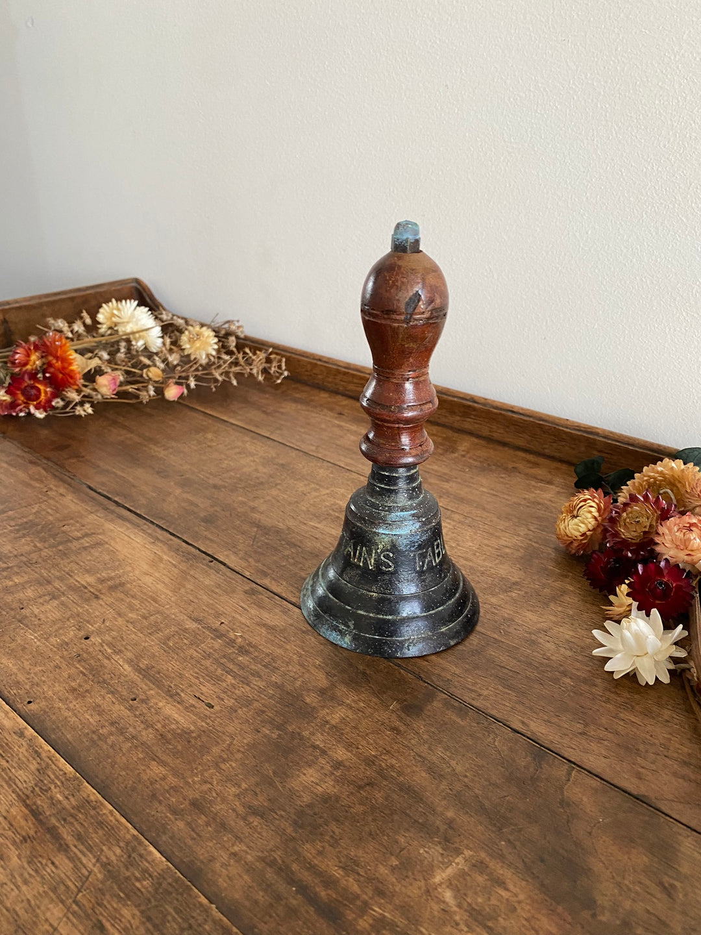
Input: Which lies at a shorter distance from the camera: the turned wooden handle near [401, 350] or the yellow dried flower near [582, 522]?
(1) the turned wooden handle
(2) the yellow dried flower
Output: (1) the turned wooden handle
Input: I'm curious how wide the dark red dried flower near [637, 524] is.
(1) 45 millimeters
(2) 19 millimeters
(3) 70 millimeters
(4) 29 millimeters
Output: (4) 29 millimeters
Input: How long is the brass bell near [394, 505], as best you can tell?
(1) 81 millimeters
(2) 166 millimeters
(3) 116 millimeters
(4) 56 millimeters
Output: (2) 166 millimeters
Input: What's the actual width across the white dried flower near [639, 646]?
(1) 51 millimeters
(2) 36 millimeters
Output: (2) 36 millimeters
